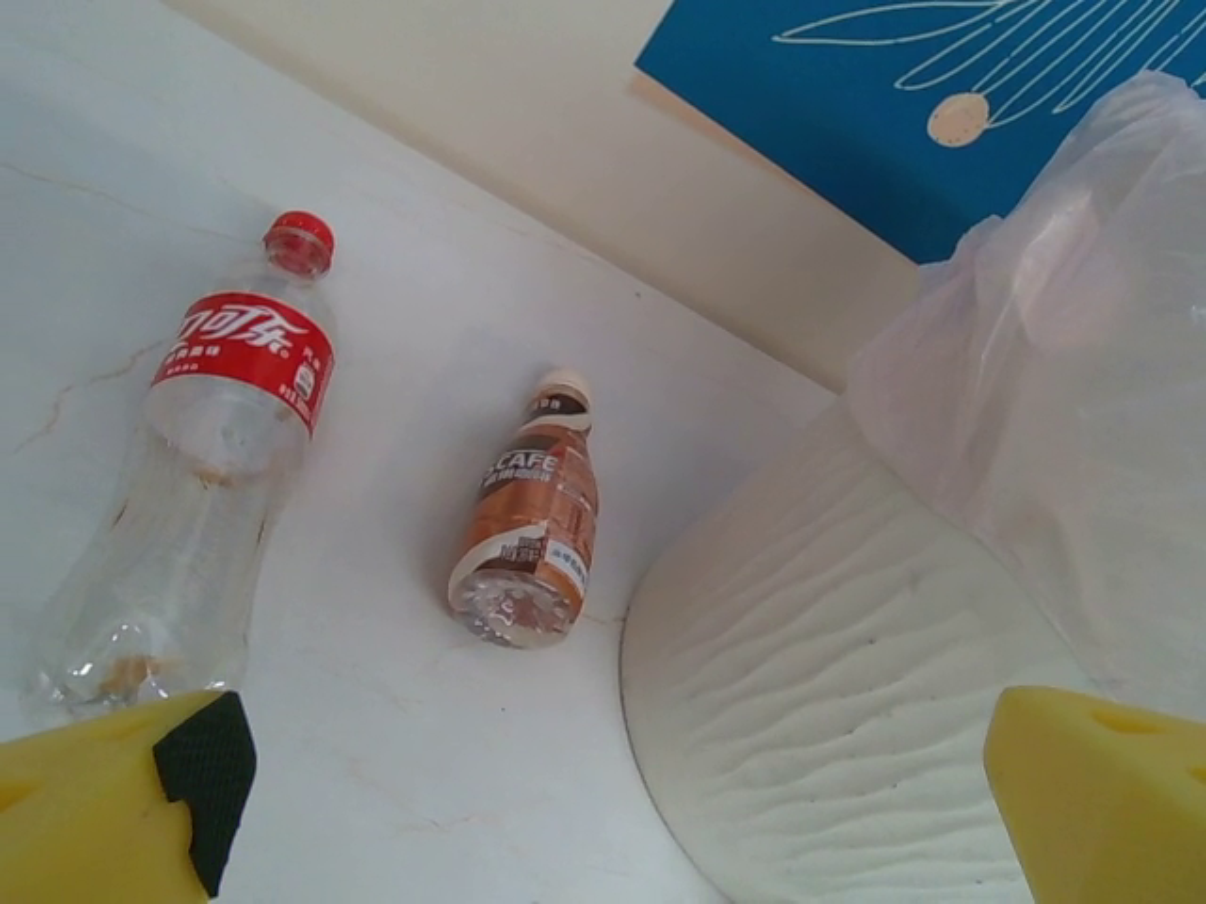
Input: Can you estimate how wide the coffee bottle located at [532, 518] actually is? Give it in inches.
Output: 2.2 in
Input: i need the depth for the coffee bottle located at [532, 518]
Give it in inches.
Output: 12.6 in
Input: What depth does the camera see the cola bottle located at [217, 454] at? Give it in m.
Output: 0.284 m
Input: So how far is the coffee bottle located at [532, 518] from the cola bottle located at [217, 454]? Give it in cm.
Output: 12.7 cm
